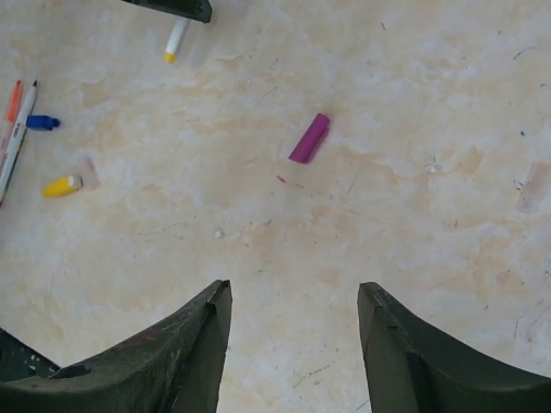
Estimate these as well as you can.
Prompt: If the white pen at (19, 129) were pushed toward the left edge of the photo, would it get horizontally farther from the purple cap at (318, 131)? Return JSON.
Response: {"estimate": "yes"}

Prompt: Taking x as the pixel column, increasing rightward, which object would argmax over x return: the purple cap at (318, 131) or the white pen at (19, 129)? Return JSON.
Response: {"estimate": "the purple cap"}

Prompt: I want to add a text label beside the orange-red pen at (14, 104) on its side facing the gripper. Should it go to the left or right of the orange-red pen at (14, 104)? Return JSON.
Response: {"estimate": "right"}

